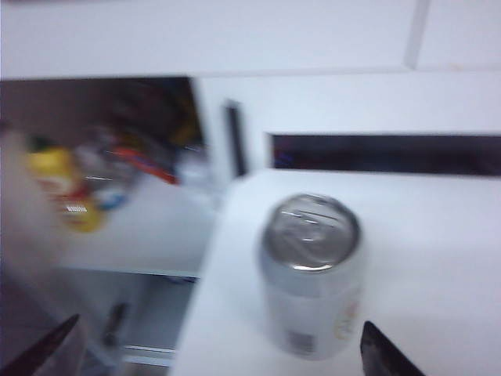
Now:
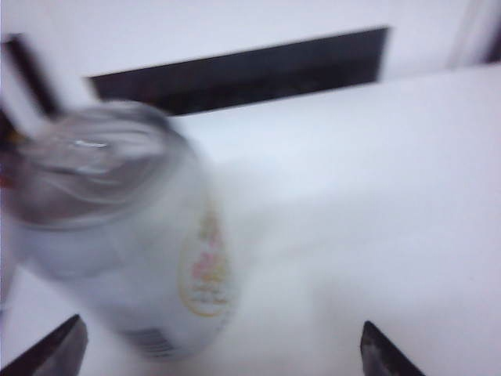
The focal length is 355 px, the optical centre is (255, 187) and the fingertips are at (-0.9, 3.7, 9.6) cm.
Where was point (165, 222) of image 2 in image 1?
[346, 282]
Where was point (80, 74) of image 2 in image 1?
[264, 129]
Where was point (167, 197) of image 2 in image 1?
[350, 266]
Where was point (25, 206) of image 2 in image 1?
[273, 248]
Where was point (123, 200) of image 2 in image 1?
[324, 261]
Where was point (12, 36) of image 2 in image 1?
[233, 104]
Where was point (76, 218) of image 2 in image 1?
[298, 264]
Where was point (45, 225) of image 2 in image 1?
[283, 262]
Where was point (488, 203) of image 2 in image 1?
out of view
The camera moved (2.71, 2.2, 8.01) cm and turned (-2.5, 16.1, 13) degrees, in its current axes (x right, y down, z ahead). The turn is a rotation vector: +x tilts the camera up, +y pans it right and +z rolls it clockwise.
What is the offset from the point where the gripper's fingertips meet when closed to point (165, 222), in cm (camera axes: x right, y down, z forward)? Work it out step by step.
Same point in image 1: (346, 282)
Lens distortion: small
With the camera's turn undone = (346, 282) rotated by (2.5, -16.1, -13) degrees = (261, 252)
Shift in x = 261 − 165 = 96 px
Pixels from centre = 261 − 255 = 6 px
Depth = (focal length × move right − pixels from centre × move ahead) / shift = (355 × 2.71 − 6 × 8.01) / 96 = (962.05 − 48.06) / 96 = 913.99 / 96 = 9.5 cm
Right of the camera = (x − centre x) × depth / focal length = (165 − 255) × 9.5 / 355 = -2.4 cm
Down from the camera = (y − centre y) × depth / focal length = (222 − 187) × 9.5 / 355 = 0.9 cm
Offset = (right, down, depth) − fingertips = (-2.4, 0.9, 9.5) − (-0.9, 3.7, 9.6) = (-1.5, -2.8, -0.1) cm
Between the fingers? no
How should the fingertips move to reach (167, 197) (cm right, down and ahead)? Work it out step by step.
Same point in image 1: (350, 266)
Lens distortion: small
With the camera's turn undone = (350, 266) rotated by (2.5, -16.1, -13) degrees = (261, 236)
Shift in x = 261 − 167 = 94 px
Pixels from centre = 261 − 255 = 6 px
Depth = (focal length × move right − pixels from centre × move ahead) / shift = (355 × 2.71 − 6 × 8.01) / 94 = (962.05 − 48.06) / 94 = 913.99 / 94 = 9.7 cm
Right of the camera = (x − centre x) × depth / focal length = (167 − 255) × 9.7 / 355 = -2.4 cm
Down from the camera = (y − centre y) × depth / focal length = (197 − 187) × 9.7 / 355 = 0.3 cm
Offset = (right, down, depth) − fingertips = (-2.4, 0.3, 9.7) − (-0.9, 3.7, 9.6) = (-1.5, -3.4, 0.1) cm
Between the fingers? no
